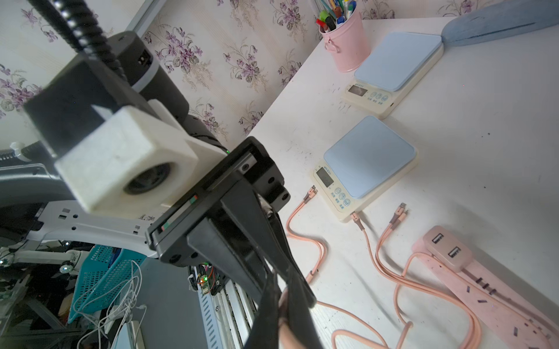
**Question:** Can you tell how far the point at x=168, y=228 is from the camera?
**Answer:** 13.3 centimeters

**Question:** Can you tell how far the point at x=176, y=263 is from the camera?
**Answer:** 13.7 centimeters

**Question:** Can you tell how far the point at x=332, y=32 is from the camera?
**Answer:** 45.3 centimeters

